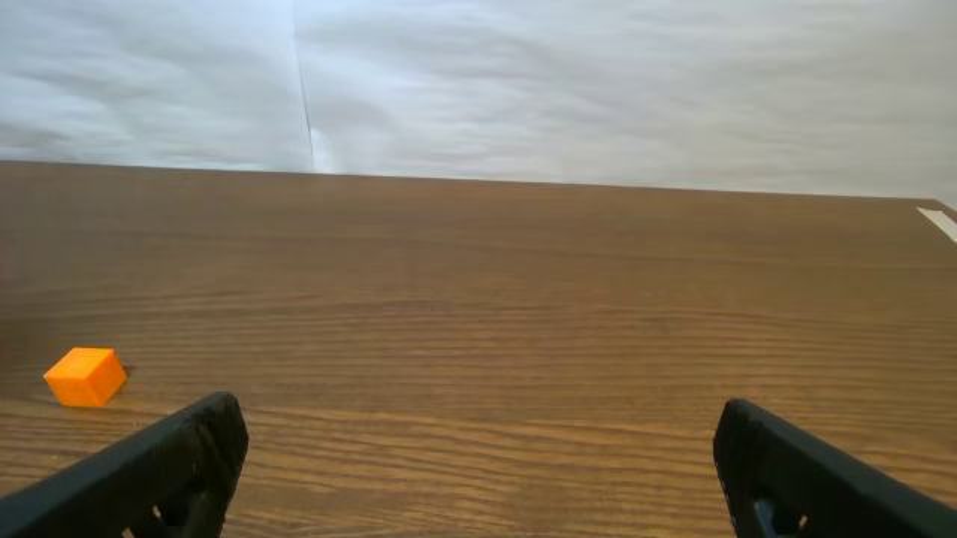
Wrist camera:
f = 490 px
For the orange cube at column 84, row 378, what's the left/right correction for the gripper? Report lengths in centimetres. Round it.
24 cm left
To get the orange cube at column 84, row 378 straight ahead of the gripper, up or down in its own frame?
down
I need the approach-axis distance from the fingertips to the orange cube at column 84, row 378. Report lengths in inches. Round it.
6 in
